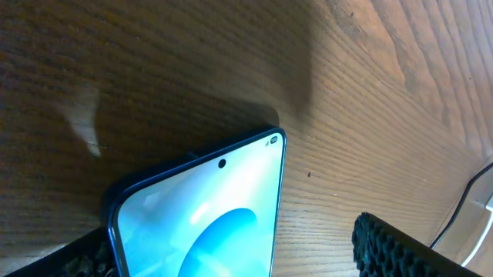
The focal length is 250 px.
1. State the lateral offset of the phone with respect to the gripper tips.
Left 0.8 inches.
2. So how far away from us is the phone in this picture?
3.4 inches.
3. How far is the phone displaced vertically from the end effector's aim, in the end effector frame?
Up 0.4 inches.
